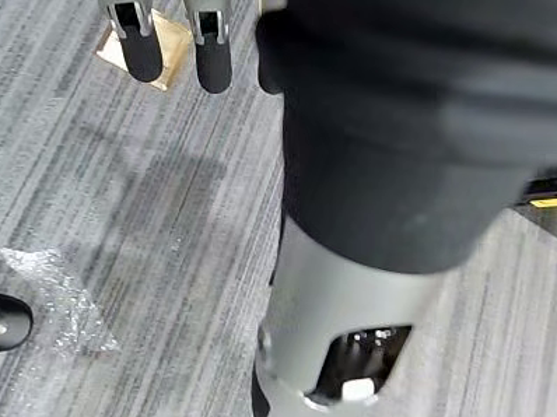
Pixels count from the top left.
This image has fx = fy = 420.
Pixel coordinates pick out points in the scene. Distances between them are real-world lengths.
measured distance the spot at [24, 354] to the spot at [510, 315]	839 millimeters.
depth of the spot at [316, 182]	72 millimeters.
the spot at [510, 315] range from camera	850 millimeters.
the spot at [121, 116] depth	620 millimeters.
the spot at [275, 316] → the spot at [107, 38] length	659 millimeters.
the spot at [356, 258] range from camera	77 millimeters.
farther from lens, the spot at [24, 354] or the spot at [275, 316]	The spot at [24, 354].
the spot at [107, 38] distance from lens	632 millimeters.
